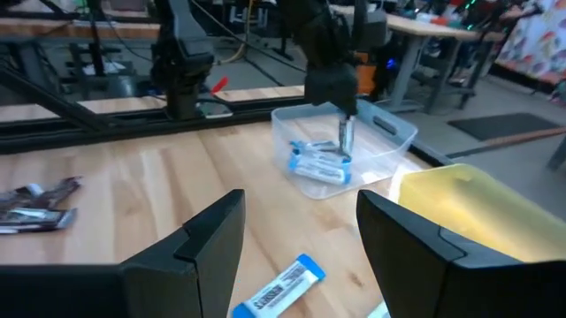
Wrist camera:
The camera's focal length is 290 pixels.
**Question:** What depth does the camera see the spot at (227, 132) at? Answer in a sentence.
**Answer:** I'd estimate 53 cm.

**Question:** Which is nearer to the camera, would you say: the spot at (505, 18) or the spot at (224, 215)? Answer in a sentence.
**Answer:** Pretty sure it's the spot at (224, 215).

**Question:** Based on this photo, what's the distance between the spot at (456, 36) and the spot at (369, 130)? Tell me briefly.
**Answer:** About 259 cm, straight-line.

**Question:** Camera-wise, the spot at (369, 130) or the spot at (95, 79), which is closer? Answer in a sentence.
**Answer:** The spot at (369, 130) is nearer.

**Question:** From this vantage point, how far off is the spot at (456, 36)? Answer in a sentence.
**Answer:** That's 248 cm.

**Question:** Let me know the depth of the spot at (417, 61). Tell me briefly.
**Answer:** Looks like 273 cm.

